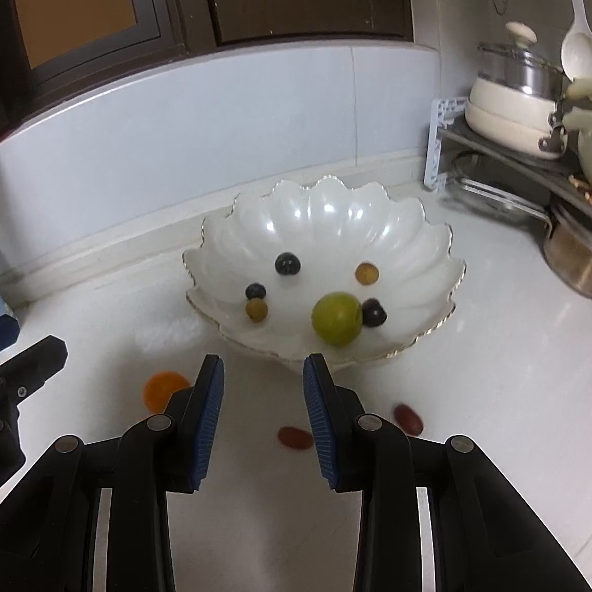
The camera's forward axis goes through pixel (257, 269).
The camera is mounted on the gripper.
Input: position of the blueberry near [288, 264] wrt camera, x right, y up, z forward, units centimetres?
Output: (2.8, 1.5, 35.7)
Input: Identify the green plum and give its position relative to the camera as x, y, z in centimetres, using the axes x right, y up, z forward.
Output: (6.3, -3.5, 26.8)
